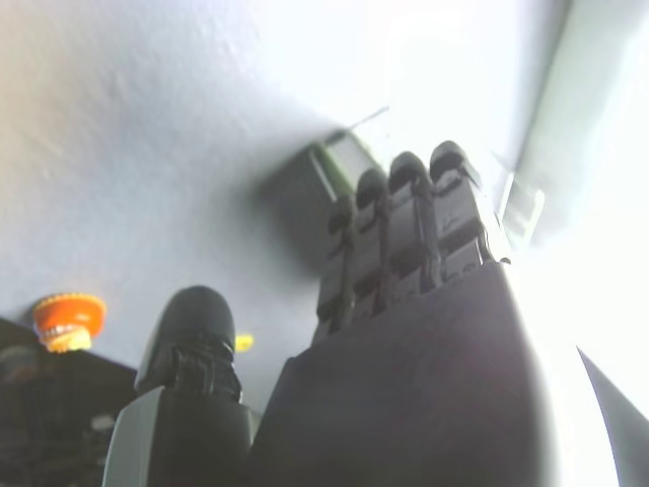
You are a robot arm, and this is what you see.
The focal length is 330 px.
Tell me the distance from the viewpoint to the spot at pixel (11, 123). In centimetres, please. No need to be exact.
about 23 cm
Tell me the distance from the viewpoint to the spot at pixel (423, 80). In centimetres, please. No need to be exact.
about 38 cm
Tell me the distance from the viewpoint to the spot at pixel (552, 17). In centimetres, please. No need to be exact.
about 40 cm
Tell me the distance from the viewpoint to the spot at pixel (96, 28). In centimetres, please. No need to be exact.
about 22 cm
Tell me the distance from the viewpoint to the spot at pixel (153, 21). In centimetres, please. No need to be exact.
about 23 cm
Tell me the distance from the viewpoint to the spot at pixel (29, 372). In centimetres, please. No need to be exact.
about 135 cm
